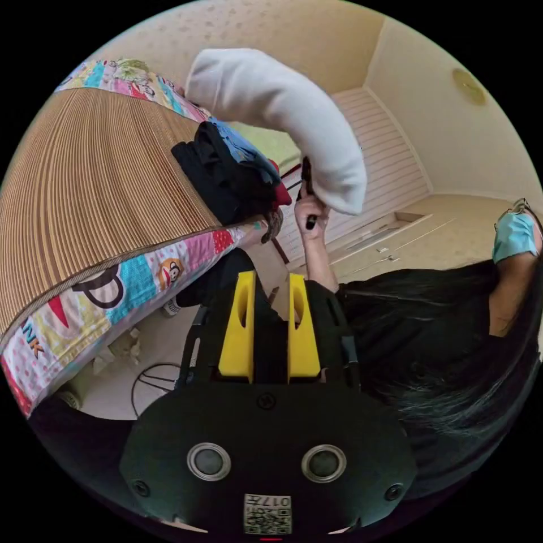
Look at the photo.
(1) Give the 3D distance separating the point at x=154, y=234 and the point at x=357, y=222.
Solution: Approximately 2.468 m.
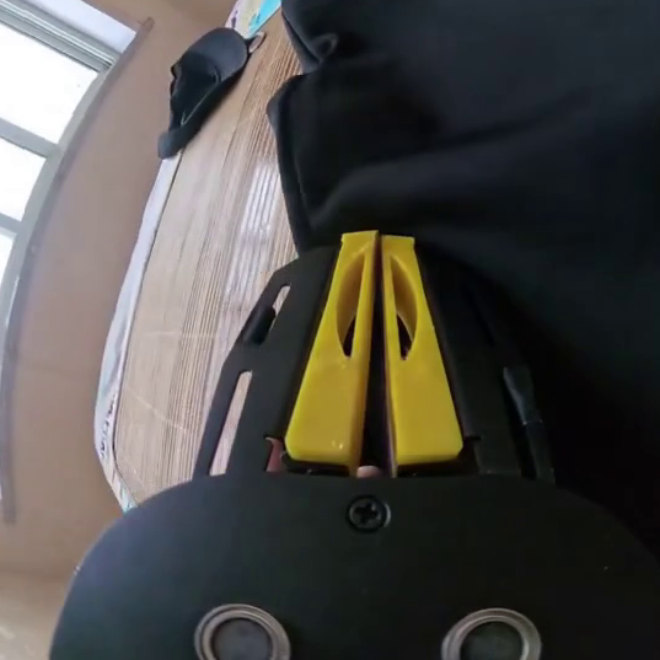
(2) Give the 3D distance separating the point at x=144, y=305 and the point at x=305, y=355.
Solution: Approximately 0.513 m.
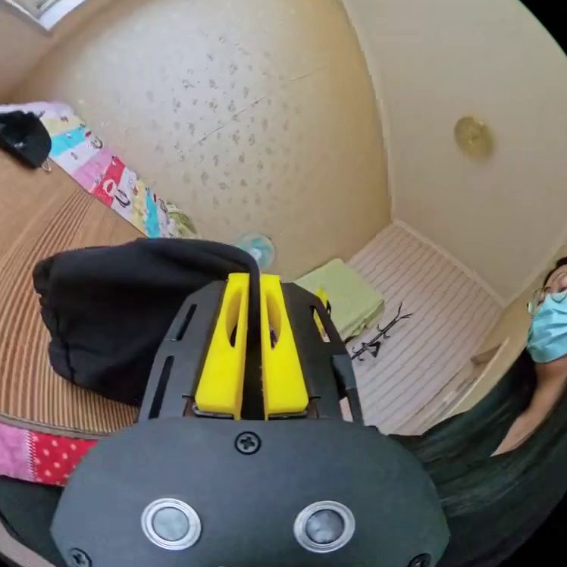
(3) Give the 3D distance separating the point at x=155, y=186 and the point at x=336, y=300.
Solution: Approximately 2.213 m.
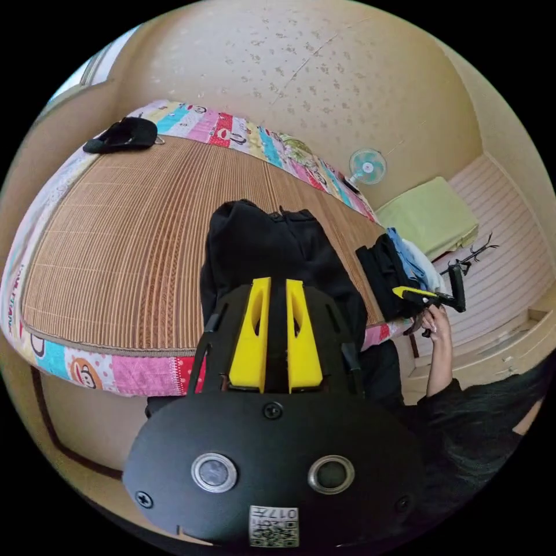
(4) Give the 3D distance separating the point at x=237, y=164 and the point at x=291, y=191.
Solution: Approximately 0.266 m.
